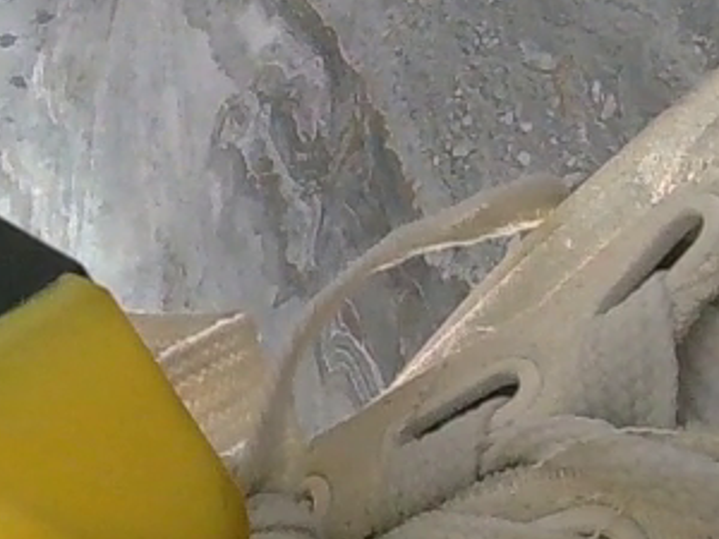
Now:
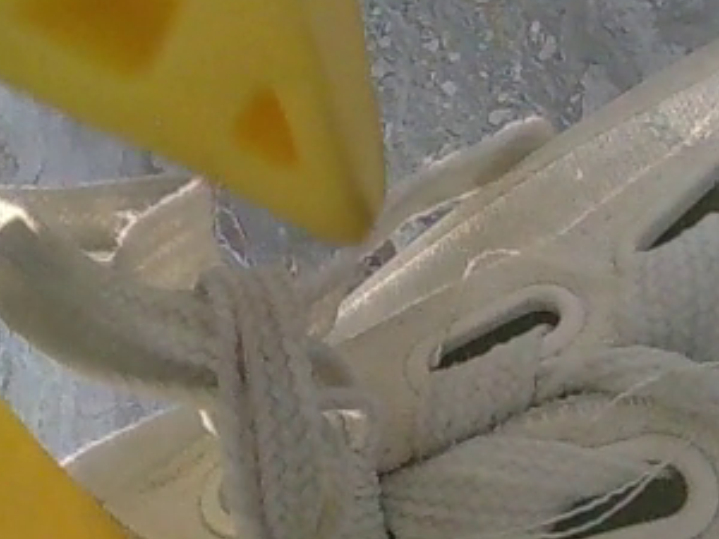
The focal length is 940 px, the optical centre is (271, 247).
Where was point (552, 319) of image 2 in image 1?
[512, 391]
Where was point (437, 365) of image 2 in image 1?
[402, 441]
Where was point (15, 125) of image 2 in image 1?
[181, 236]
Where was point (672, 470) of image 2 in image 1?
out of view
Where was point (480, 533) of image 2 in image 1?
out of view
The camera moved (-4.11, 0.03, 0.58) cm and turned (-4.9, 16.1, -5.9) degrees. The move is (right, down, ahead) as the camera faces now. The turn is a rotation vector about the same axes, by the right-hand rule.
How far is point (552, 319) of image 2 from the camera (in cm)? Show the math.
In image 1: (512, 391)
Lens distortion: small
With the camera's turn undone = (512, 391) rotated by (4.9, -16.1, 5.9) degrees = (231, 316)
Disparity in x = 231 - 552 = -321 px
Pixels from centre = 231 - 271 = -40 px
Depth = (focal length * move right - pixels from centre * move ahead) / disparity = (940 * (-4.11) - (-40) * 0.58) / (-321) = (-3863.4 - (-23.2)) / (-321) = -3840.2 / (-321) = 12.0 cm
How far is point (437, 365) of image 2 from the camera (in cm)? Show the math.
In image 1: (402, 441)
Lens distortion: small
With the camera's turn undone = (402, 441) rotated by (4.9, -16.1, 5.9) degrees = (120, 357)
Disparity in x = 120 - 437 = -317 px
Pixels from centre = 120 - 271 = -151 px
Depth = (focal length * move right - pixels from centre * move ahead) / disparity = (940 * (-4.11) - (-151) * 0.58) / (-317) = (-3863.4 - (-87.58)) / (-317) = -3775.82 / (-317) = 11.9 cm
